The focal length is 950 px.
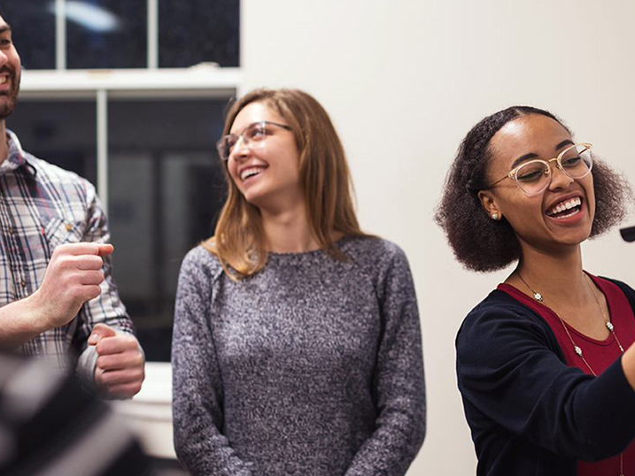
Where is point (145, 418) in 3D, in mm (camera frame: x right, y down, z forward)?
(-505, 534, 2832)

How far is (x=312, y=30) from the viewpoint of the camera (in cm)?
262

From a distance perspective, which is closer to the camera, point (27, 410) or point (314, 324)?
point (27, 410)

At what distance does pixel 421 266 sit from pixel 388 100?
1.49 ft

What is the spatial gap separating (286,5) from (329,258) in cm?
95

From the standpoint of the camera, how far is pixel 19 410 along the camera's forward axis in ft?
1.64

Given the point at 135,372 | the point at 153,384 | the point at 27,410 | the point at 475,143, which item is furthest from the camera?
the point at 153,384

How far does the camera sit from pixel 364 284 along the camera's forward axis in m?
1.97

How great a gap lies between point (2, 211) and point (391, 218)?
40.6 inches

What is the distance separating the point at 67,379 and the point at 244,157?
1.50 meters

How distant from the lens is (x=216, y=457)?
186cm

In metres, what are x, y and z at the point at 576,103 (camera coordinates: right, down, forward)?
(0.66, -0.34, 2.36)

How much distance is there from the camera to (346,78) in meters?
2.58

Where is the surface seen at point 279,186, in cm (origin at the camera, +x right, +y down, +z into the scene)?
(-8, -11, 200)

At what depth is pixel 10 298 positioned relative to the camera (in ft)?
6.20

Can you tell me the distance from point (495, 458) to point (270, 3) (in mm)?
1662

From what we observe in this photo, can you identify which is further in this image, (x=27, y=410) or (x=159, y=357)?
(x=159, y=357)

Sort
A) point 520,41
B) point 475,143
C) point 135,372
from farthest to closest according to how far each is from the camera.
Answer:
point 520,41 > point 135,372 > point 475,143

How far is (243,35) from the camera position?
270 cm

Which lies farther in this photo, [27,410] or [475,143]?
[475,143]

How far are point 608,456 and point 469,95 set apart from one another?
1457 mm

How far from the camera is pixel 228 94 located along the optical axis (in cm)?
303

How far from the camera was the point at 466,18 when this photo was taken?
2.46 meters
